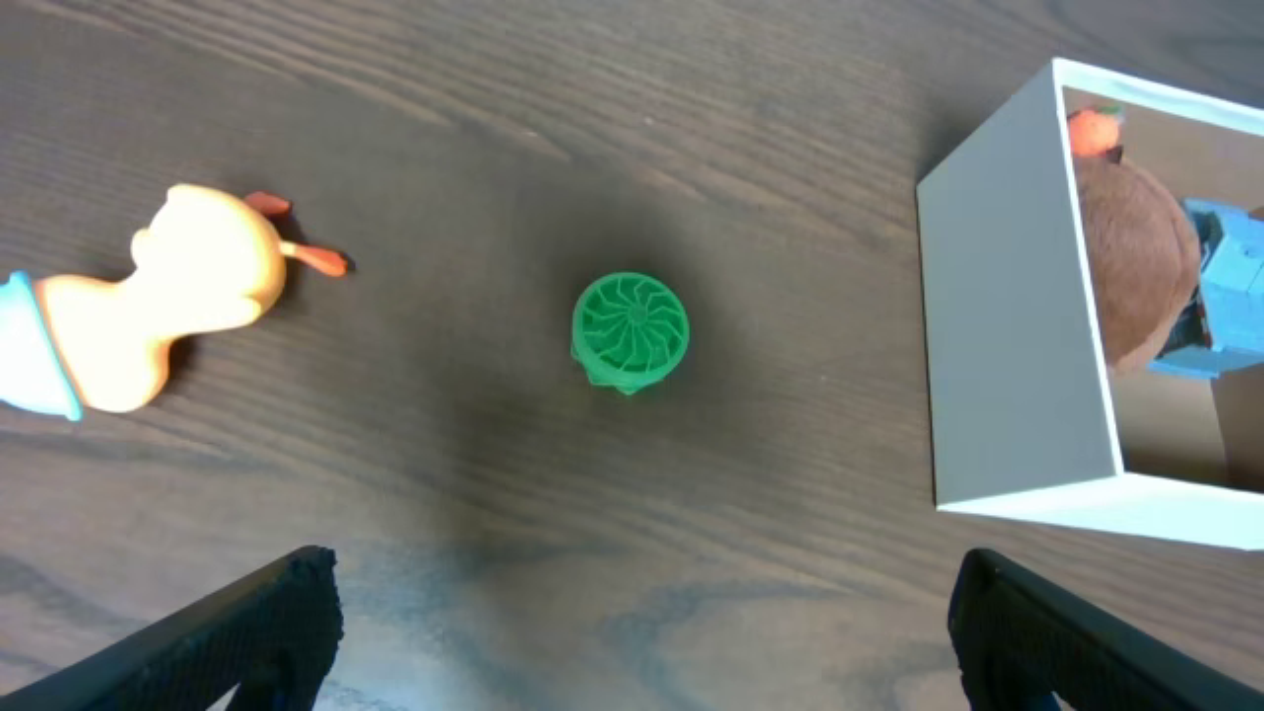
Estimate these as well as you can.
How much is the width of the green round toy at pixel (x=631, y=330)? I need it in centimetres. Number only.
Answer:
5.1
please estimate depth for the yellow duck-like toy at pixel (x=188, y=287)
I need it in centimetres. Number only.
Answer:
23.6
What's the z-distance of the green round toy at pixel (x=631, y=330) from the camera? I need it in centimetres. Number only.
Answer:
27.8
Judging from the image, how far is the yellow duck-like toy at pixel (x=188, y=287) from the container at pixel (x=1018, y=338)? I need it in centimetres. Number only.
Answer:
33.0
